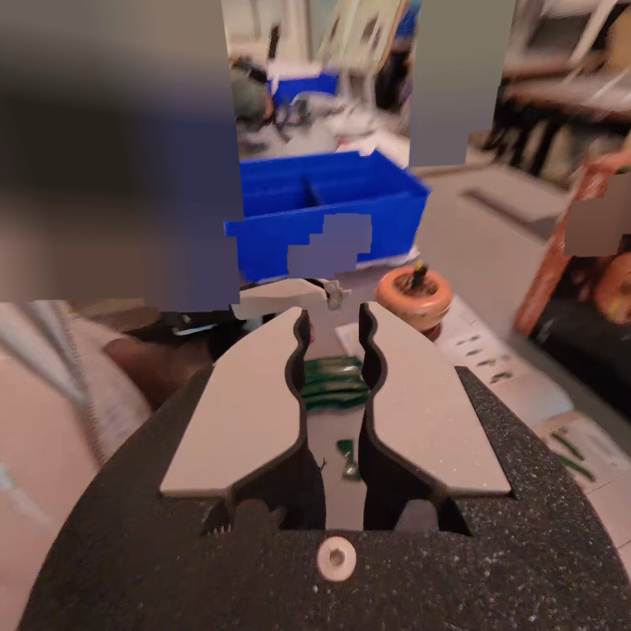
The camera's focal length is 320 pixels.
**how far is point 199,517 from point 375,399 in real life**
4.5 centimetres

**What's the depth to point 375,399?**
8.0 centimetres

**what's the real distance point 32,413 to point 358,284**
37.2 centimetres

